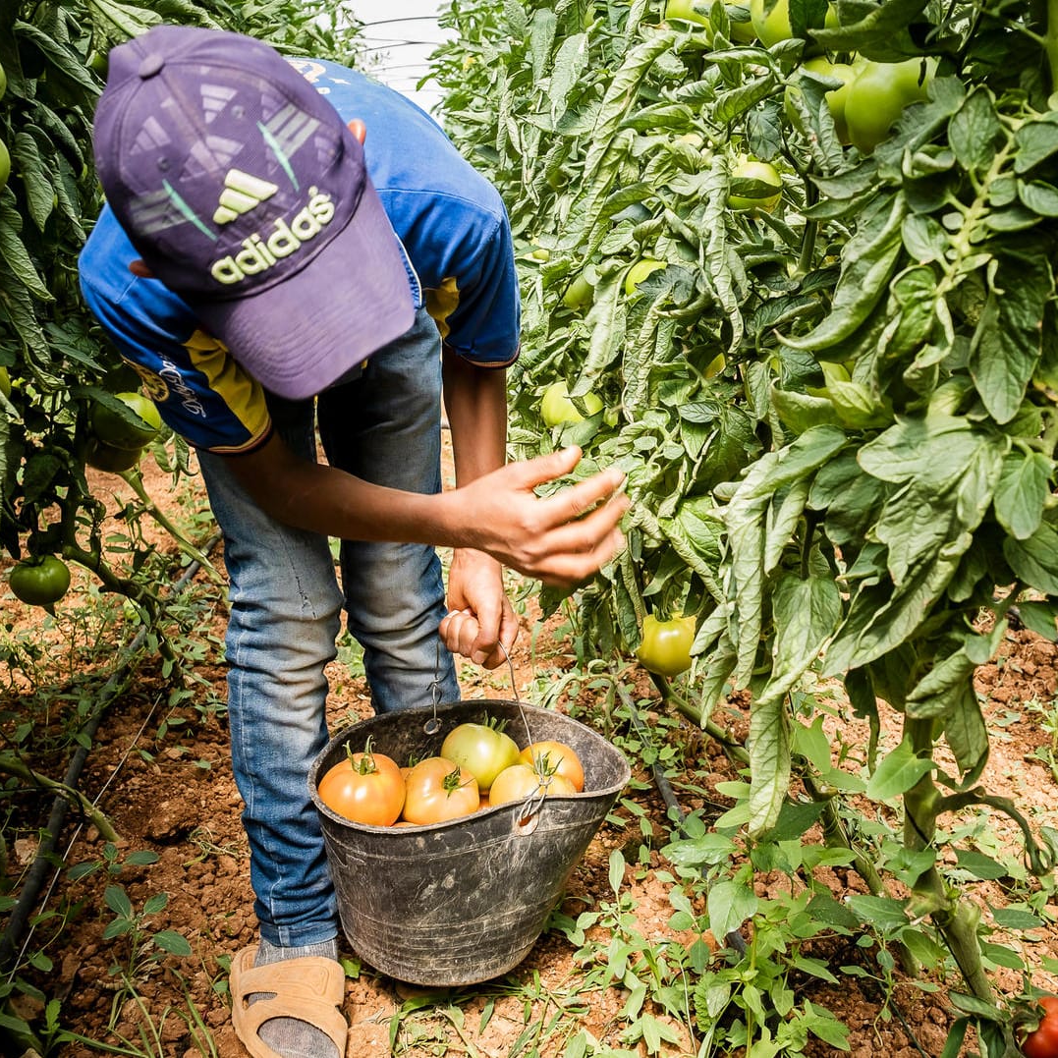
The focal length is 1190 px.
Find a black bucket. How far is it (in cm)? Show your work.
Pixel: (470, 857)
Edges: (357, 951), (590, 728)
Apparent span = sqrt((590 - 357)**2 + (951 - 728)**2) = 323 px
Physical span ~ 31.4 cm
Distance = focal length * physical span / apparent span = 1190 * 31.4 / 323 = 115.7 cm
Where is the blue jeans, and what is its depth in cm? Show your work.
Pixel: (312, 613)
Edges: (262, 936), (420, 313)
Apparent span = sqrt((420 - 262)**2 + (936 - 313)**2) = 643 px
Physical span ~ 67.5 cm
Distance = focal length * physical span / apparent span = 1190 * 67.5 / 643 = 124.9 cm
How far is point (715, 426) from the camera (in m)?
0.972
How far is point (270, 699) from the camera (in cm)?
124.6
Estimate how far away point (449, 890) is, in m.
1.131
